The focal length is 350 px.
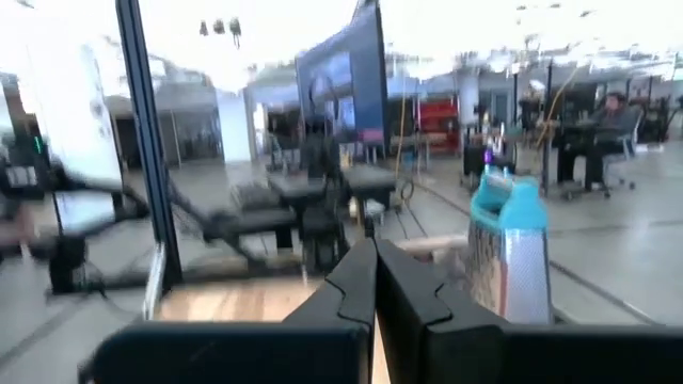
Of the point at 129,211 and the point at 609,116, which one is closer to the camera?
the point at 129,211

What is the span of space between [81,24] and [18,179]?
3.66 metres

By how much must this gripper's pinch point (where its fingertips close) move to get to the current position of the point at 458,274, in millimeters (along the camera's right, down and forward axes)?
(222, 143, 587)

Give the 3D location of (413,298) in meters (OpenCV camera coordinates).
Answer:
(0.013, 0.020, 0.066)

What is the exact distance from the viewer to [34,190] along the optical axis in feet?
2.28

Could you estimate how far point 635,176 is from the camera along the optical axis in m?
5.17

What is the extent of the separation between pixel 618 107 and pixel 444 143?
88.18 inches

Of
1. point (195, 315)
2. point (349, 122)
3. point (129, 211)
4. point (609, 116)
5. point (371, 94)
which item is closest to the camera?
point (195, 315)

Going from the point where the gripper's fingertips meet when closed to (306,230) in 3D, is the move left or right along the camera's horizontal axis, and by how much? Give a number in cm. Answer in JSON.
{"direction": "left", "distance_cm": 9.4}

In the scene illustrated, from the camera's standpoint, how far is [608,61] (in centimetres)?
450.7

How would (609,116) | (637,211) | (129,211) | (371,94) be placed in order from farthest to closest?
(609,116), (637,211), (371,94), (129,211)

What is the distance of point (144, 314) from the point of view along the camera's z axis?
69.7 centimetres

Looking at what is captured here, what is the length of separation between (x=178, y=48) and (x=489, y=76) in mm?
4094

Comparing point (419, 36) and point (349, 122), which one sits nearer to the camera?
point (349, 122)

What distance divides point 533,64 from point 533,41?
0.30 m

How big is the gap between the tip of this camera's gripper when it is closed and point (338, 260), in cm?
73.6

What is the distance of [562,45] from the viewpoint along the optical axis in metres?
4.53

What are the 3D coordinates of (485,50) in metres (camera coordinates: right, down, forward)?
(1.920, -1.941, 4.660)

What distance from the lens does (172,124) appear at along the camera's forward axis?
4.53m

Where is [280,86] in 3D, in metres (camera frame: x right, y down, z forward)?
(-0.823, -1.408, 4.544)

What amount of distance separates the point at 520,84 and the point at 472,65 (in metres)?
0.70

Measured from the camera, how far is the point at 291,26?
173.43 inches

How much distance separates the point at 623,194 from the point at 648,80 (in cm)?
153.4

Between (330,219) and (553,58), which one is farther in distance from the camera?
(553,58)

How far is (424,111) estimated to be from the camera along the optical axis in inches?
189.61

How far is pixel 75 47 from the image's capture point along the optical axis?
3.33 metres

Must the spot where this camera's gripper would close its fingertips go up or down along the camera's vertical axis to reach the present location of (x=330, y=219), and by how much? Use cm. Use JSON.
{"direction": "down", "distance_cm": 4.0}
